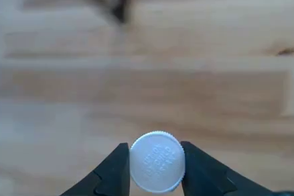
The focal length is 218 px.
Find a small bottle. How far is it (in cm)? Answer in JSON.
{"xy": [157, 162], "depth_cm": 9.8}
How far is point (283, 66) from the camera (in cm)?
16.9
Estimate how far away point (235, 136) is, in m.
0.180
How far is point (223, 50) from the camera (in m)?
0.179
